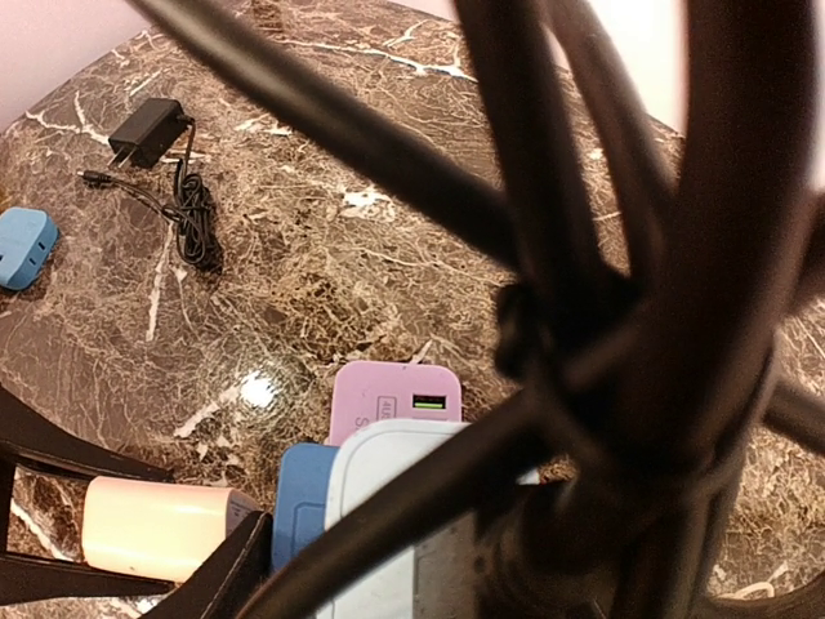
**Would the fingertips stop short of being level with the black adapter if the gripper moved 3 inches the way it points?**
yes

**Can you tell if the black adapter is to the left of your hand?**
yes

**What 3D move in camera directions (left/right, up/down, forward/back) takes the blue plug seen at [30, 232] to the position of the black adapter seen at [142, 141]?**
2.8 inches to the right / 2.4 inches up / 1.1 inches forward

